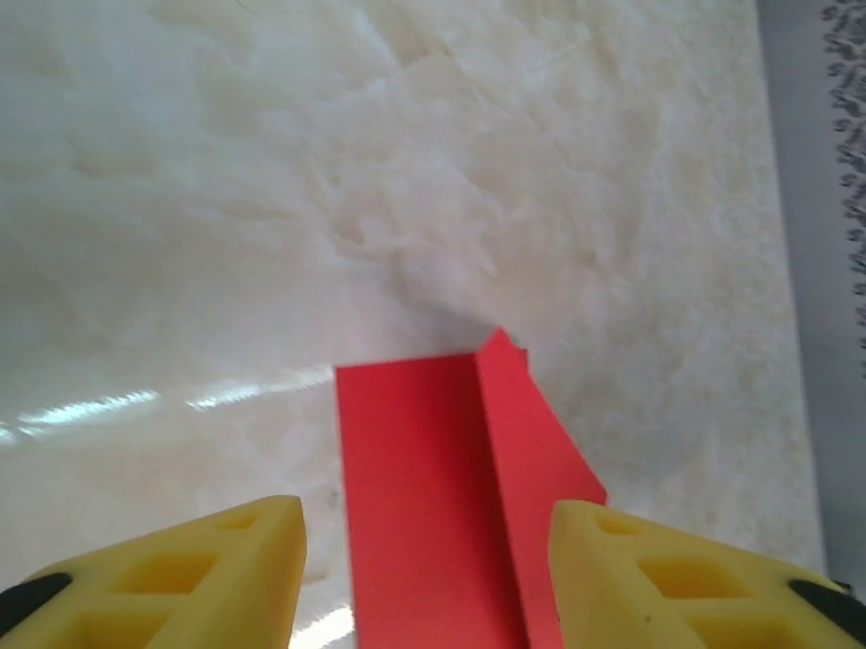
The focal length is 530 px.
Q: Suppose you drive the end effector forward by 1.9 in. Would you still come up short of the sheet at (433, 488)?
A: Yes
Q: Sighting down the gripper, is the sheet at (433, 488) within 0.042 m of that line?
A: No
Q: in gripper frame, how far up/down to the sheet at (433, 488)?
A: Down by 2.7 in
